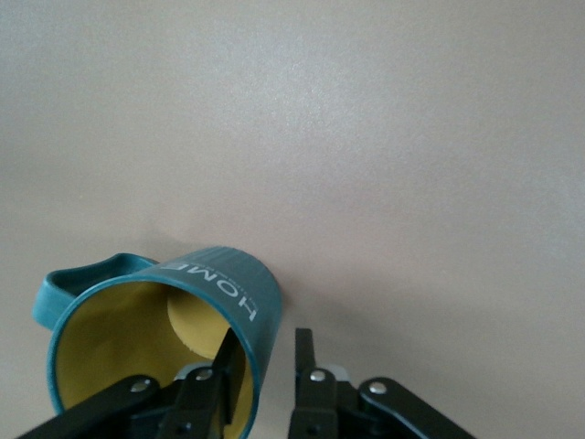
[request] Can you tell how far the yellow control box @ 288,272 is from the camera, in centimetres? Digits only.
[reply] No yellow control box in this image
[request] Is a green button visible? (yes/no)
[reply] No
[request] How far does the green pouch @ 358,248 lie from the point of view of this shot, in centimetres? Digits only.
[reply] No green pouch visible
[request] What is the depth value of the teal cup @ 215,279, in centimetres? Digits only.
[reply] 15.0
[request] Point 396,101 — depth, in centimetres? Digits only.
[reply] 21.0
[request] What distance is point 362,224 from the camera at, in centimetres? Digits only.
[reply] 21.7
